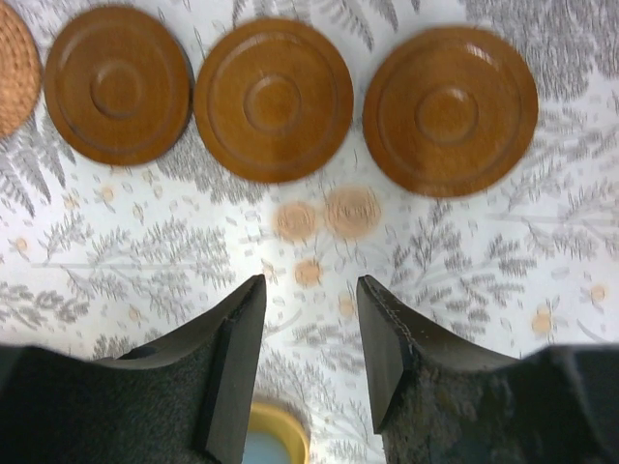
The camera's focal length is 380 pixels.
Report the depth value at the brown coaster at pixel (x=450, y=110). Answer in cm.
It's roughly 24.4 cm from the lens.
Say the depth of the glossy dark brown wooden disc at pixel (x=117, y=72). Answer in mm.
265 mm or so.
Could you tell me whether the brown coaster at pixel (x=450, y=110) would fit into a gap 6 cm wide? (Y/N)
N
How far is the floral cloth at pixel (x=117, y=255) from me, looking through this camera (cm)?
It's roughly 29.4 cm from the lens.
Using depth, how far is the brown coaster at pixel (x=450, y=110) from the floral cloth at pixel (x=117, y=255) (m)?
0.265 m
